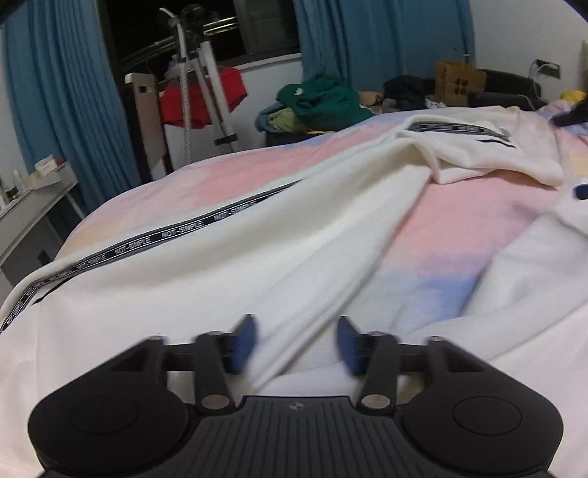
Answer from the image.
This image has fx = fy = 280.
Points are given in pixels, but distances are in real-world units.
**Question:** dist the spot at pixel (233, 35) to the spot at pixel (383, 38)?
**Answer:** Approximately 0.92 metres

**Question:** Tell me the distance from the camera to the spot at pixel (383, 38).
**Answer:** Approximately 1.20 metres

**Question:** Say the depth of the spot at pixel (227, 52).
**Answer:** Approximately 1.34 metres

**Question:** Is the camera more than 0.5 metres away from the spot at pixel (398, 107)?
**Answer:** Yes

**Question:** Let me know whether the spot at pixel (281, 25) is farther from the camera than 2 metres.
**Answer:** No

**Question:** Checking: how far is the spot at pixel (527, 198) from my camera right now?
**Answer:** Approximately 0.25 metres

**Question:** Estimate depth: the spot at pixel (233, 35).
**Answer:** Approximately 1.26 metres

